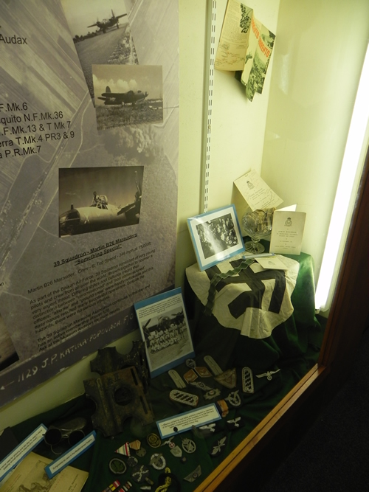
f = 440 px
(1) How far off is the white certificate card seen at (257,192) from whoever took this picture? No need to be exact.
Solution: 66 inches
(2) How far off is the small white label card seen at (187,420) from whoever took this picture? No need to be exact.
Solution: 53 inches
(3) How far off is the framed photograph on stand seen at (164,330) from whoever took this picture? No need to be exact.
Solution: 60 inches
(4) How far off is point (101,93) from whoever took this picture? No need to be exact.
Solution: 45 inches
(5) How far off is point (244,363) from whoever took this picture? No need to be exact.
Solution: 60 inches
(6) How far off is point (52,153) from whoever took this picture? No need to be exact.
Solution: 43 inches
